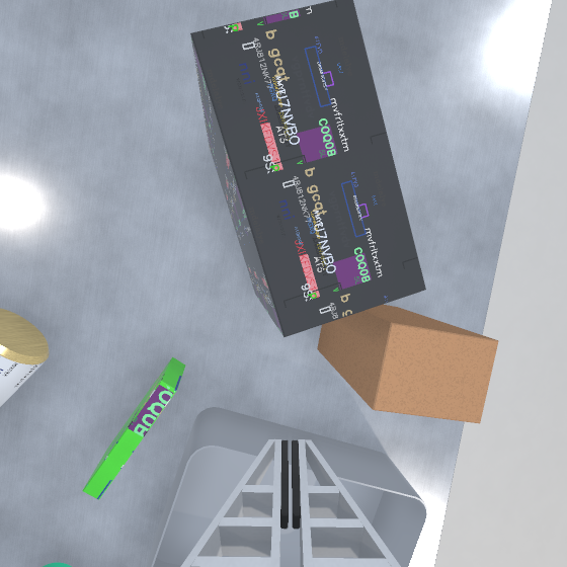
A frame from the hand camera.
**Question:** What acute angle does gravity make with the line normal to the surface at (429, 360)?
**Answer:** roughly 0°

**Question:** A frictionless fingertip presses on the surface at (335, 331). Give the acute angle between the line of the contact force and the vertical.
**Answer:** roughly 90°

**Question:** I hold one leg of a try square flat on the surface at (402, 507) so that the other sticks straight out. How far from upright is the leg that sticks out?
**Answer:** roughly 90°

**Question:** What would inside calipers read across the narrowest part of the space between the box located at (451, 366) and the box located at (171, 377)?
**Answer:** roughly 13 cm

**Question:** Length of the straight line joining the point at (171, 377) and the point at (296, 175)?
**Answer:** roughly 21 cm

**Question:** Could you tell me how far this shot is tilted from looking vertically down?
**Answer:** roughly 10°

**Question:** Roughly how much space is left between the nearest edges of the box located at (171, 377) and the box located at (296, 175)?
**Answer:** roughly 10 cm

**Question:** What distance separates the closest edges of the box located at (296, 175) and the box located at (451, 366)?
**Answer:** roughly 2 cm

